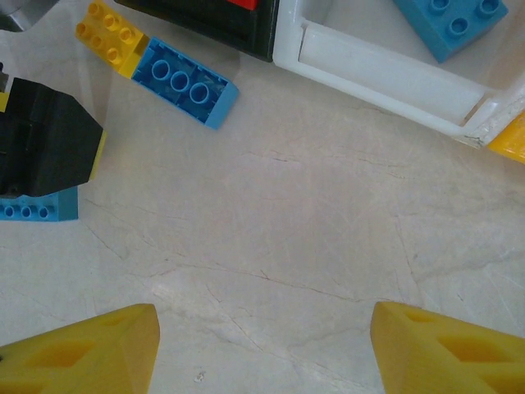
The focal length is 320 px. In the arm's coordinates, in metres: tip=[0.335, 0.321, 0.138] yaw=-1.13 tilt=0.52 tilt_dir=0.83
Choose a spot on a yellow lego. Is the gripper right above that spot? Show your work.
Yellow lego: at (104, 32)
Where the gripper would land: (303, 254)
Gap right in the picture ≈ -0.131 m
Gap up in the picture ≈ 0.154 m
Picture right, in the arm's axes = (cos(yaw), sin(yaw)) = (cos(-1.13), sin(-1.13)) = (0.427, -0.904)
Picture up, in the arm's axes = (-sin(yaw), cos(yaw)) = (0.904, 0.427)
Move = gap right × picture right + gap up × picture up = -0.131 × (0.427, -0.904) + 0.154 × (0.904, 0.427) = (0.083, 0.184) m
Target = tip + move = (0.335, 0.321) + (0.083, 0.184) = (0.418, 0.505) m
Distance to move = √(0.083² + 0.184²) = 0.202 m
Lined up (within 0.02 m)? 0.202 ≥ 0.02, so no
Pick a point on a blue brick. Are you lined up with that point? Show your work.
Blue brick: at (177, 78)
Where the gripper would land: (303, 254)
Gap right in the picture ≈ -0.076 m
Gap up in the picture ≈ 0.115 m
Picture right, in the arm's axes = (cos(yaw), sin(yaw)) = (cos(-1.13), sin(-1.13)) = (0.427, -0.904)
Picture up, in the arm's axes = (-sin(yaw), cos(yaw)) = (0.904, 0.427)
Move = gap right × picture right + gap up × picture up = -0.076 × (0.427, -0.904) + 0.115 × (0.904, 0.427) = (0.072, 0.118) m
Target = tip + move = (0.335, 0.321) + (0.072, 0.118) = (0.407, 0.439) m
Distance to move = √(0.072² + 0.118²) = 0.138 m
Lined up (within 0.02 m)? 0.138 ≥ 0.02, so no
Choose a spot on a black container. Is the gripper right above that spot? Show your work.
Black container: at (243, 29)
Where the gripper would land: (303, 254)
Gap right in the picture ≈ -0.027 m
Gap up in the picture ≈ 0.131 m
Picture right, in the arm's axes = (cos(yaw), sin(yaw)) = (cos(-1.13), sin(-1.13)) = (0.427, -0.904)
Picture up, in the arm's axes = (-sin(yaw), cos(yaw)) = (0.904, 0.427)
Move = gap right × picture right + gap up × picture up = -0.027 × (0.427, -0.904) + 0.131 × (0.904, 0.427) = (0.107, 0.080) m
Target = tip + move = (0.335, 0.321) + (0.107, 0.080) = (0.442, 0.401) m
Distance to move = √(0.107² + 0.080²) = 0.134 m
Lined up (within 0.02 m)? 0.134 ≥ 0.02, so no
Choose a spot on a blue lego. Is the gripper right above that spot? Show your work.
Blue lego: at (447, 25)
Where the gripper would land: (303, 254)
Gap right in the picture ≈ 0.081 m
Gap up in the picture ≈ 0.125 m
Picture right, in the arm's axes = (cos(yaw), sin(yaw)) = (cos(-1.13), sin(-1.13)) = (0.427, -0.904)
Picture up, in the arm's axes = (-sin(yaw), cos(yaw)) = (0.904, 0.427)
Move = gap right × picture right + gap up × picture up = 0.081 × (0.427, -0.904) + 0.125 × (0.904, 0.427) = (0.148, -0.020) m
Target = tip + move = (0.335, 0.321) + (0.148, -0.020) = (0.483, 0.301) m
Distance to move = √(0.148² + (-0.020)²) = 0.149 m
Lined up (within 0.02 m)? 0.149 ≥ 0.02, so no
